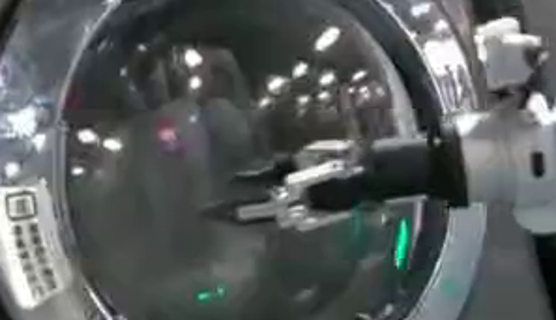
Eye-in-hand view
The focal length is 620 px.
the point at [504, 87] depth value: 0.461 metres.
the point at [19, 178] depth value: 0.506 metres.
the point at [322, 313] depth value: 0.668 metres.
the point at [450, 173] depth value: 0.479 metres.
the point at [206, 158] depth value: 0.624 metres.
